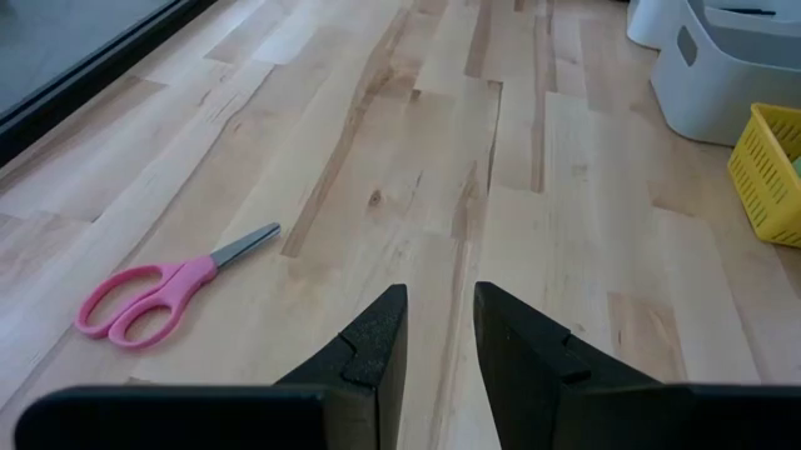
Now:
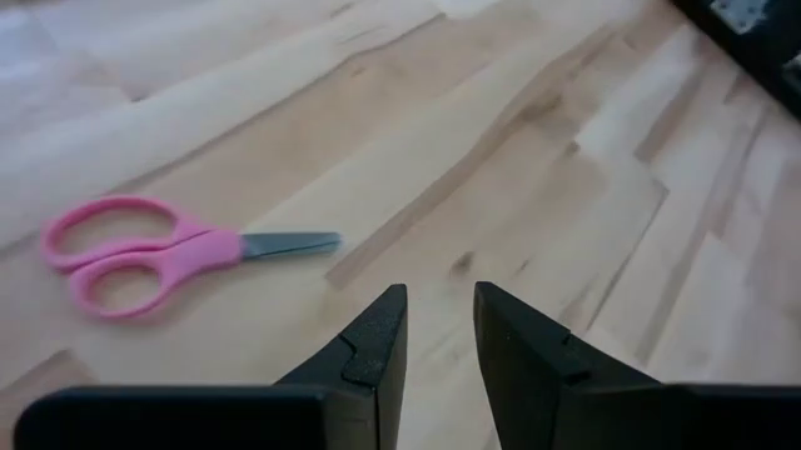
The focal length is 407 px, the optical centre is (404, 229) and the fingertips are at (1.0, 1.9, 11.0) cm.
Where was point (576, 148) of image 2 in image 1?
[418, 92]
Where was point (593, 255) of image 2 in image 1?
[467, 147]
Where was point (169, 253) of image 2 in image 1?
[166, 288]
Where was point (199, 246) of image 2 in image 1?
[184, 275]
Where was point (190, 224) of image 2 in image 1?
[172, 266]
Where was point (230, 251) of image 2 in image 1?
[207, 267]
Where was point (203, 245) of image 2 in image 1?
[186, 273]
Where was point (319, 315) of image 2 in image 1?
[287, 279]
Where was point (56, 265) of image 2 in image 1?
[94, 332]
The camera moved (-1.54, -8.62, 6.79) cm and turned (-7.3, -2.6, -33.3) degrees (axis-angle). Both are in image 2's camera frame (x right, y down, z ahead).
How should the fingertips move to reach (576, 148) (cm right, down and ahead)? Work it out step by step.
In image 1: (418, 92)
Lens distortion: small
Corrected for the turn = (418, 92) rotated by (7.3, 2.6, 33.3) degrees = (529, 71)
Parallax in y = 71 − 148 = -77 px
Pixels from centre = 71 − 229 = -158 px
Depth = (focal length × move down − pixels from centre × move ahead) ÷ parallax = (407 × (-8.62) − (-158) × 6.79) ÷ (-77) = (-3508.34 − (-1072.82)) ÷ (-77) = -2435.52 ÷ (-77) = 31.6 cm
Right of the camera = (x − centre x) × depth ÷ focal length = (576 − 404) × 31.6 ÷ 407 = 13.4 cm
Down from the camera = (y − centre y) × depth ÷ focal length = (148 − 229) × 31.6 ÷ 407 = -6.3 cm
Offset = (right, down, depth) − fingertips = (13.4, -6.3, 31.6) − (1.0, 1.9, 11.0) = (12.4, -8.2, 20.6) cm
If I closed now, would that point be between the fingertips? no
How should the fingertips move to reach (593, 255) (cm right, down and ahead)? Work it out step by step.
In image 1: (467, 147)
Lens distortion: small
Corrected for the turn = (467, 147) rotated by (7.3, 2.6, 33.3) degrees = (538, 149)
Parallax in y = 149 − 255 = -106 px
Pixels from centre = 149 − 229 = -80 px
Depth = (focal length × move down − pixels from centre × move ahead) ÷ parallax = (407 × (-8.62) − (-80) × 6.79) ÷ (-106) = (-3508.34 − (-543.2)) ÷ (-106) = -2965.14 ÷ (-106) = 28.0 cm
Right of the camera ≈ 13.2 cm
Down from the camera ≈ 1.8 cm
Offset = (right, down, depth) − fingertips = (13.2, 1.8, 28.0) − (1.0, 1.9, 11.0) = (12.2, -0.1, 17.0) cm
If I closed now, would that point be between the fingertips? no
